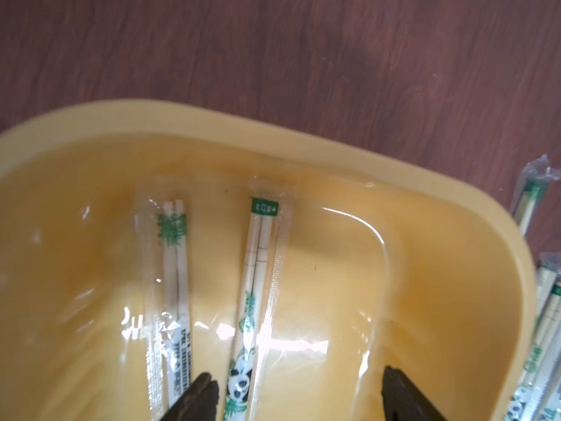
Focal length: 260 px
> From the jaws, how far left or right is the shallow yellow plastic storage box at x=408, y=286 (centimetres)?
5.5 right
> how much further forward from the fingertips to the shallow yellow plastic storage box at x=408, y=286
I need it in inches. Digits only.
1.8
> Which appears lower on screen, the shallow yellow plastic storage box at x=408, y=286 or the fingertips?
the fingertips
